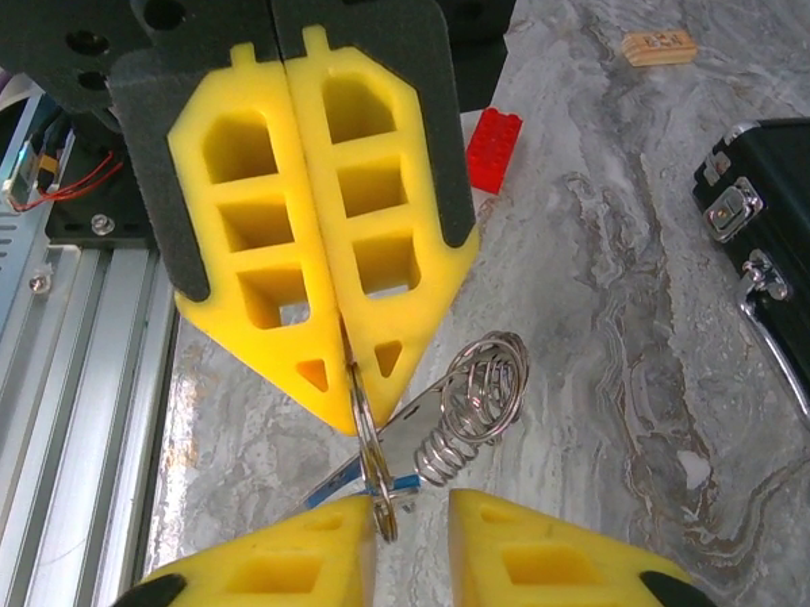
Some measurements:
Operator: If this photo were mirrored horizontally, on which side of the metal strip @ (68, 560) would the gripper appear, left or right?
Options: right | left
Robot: left
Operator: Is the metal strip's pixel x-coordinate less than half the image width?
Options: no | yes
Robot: yes
